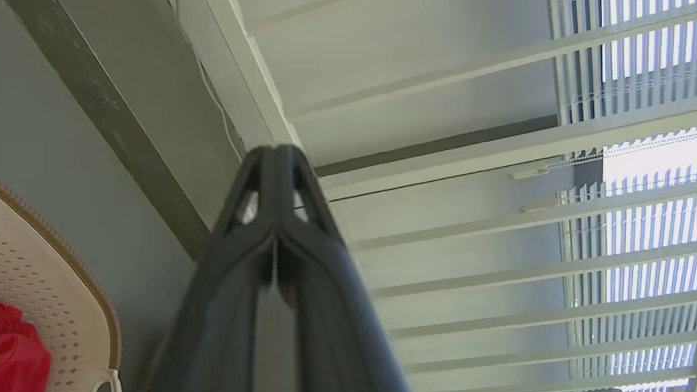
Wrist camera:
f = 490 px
Say whether pixel (556, 325) is located less than 27 inches from the camera that shot this. Return a boolean.
false
Hey, which is nearer the camera, pixel (428, 334) or pixel (31, 337)?
pixel (31, 337)
How far is it from pixel (332, 66) over to pixel (556, 325)?
roughly 37.0 inches
is pixel (377, 13) further away than 27 inches from cam
Return a boolean.
true
What depth would a depth sensor at the camera report for pixel (438, 14)?
roughly 40.1 inches
